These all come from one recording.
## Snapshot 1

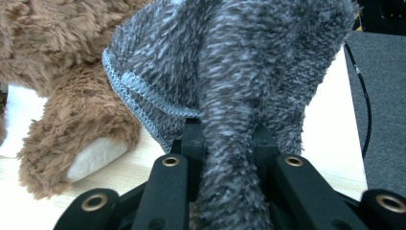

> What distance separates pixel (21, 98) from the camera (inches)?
Looks like 8.7 inches.
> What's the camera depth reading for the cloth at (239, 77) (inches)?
The camera is 3.1 inches from the cloth at (239, 77).
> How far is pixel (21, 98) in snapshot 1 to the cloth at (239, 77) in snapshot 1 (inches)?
About 9.9 inches apart.
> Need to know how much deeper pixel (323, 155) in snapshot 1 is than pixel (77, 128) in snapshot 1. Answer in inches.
1.1 inches.
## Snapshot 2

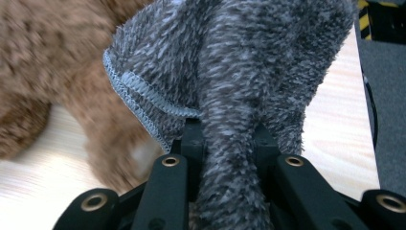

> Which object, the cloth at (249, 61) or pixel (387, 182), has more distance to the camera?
Probably pixel (387, 182).
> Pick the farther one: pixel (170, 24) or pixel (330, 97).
I'd go with pixel (330, 97).
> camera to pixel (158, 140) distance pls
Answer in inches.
It's 4.2 inches away.
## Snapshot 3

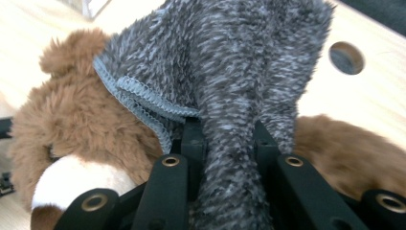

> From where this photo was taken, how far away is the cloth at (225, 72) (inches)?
Roughly 3.2 inches from the viewpoint.
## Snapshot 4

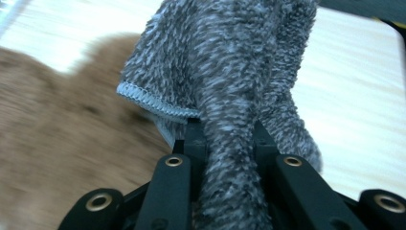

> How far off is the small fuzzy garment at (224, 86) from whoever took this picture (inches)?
It's roughly 3.3 inches from the lens.
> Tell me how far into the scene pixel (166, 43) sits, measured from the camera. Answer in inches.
It's 3.7 inches away.
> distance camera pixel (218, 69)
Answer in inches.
It's 3.4 inches away.
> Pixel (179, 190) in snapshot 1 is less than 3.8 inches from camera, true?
yep
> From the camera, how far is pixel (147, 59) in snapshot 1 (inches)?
Roughly 3.3 inches.
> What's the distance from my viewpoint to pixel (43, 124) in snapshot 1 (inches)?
The depth is 5.9 inches.
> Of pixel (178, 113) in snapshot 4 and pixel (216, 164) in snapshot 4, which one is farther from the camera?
Pixel (178, 113) in snapshot 4 is deeper.
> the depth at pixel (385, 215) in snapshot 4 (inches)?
2.1 inches, roughly.
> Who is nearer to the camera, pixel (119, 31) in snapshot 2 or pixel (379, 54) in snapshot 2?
Looks like pixel (119, 31) in snapshot 2.
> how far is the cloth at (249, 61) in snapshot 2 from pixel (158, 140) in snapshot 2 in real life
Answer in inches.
About 2.4 inches, straight-line.
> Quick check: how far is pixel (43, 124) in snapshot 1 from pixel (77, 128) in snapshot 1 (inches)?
It's about 0.9 inches.
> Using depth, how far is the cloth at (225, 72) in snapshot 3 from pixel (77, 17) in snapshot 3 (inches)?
It comes to 9.3 inches.
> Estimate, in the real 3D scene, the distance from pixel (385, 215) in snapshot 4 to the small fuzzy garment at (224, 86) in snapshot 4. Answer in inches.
I get 2.4 inches.
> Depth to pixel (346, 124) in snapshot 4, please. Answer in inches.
The depth is 9.8 inches.
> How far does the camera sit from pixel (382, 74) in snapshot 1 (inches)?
38.7 inches.
